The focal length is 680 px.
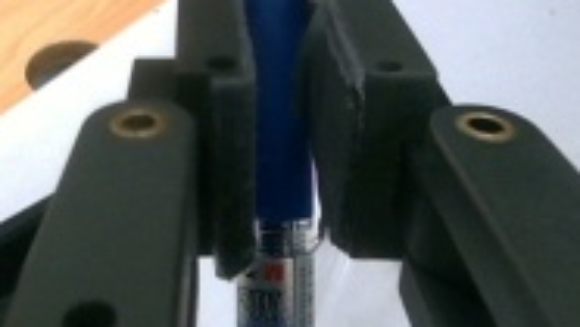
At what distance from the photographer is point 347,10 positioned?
0.10 meters

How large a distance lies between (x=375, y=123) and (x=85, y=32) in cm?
34.1

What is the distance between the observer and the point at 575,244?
0.07 metres

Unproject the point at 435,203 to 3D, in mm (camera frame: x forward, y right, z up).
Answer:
(79, 16, -4)

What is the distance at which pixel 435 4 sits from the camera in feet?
1.39

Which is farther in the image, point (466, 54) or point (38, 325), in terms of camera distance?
point (466, 54)

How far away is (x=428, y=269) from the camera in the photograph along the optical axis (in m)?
0.08

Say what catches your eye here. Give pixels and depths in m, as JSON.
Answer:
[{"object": "blue pen", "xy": [279, 104], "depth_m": 0.106}]

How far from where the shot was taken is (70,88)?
1.088 ft

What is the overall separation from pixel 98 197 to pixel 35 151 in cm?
25.7

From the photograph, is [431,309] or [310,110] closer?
[431,309]

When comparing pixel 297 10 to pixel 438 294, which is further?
pixel 297 10

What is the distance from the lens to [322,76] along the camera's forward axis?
0.320ft

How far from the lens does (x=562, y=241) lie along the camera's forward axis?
65 millimetres

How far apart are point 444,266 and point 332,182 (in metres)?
0.02

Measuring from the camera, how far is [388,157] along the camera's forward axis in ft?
0.29

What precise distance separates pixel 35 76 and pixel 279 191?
297mm

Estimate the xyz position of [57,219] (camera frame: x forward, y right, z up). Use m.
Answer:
(0.063, -0.022, -0.005)
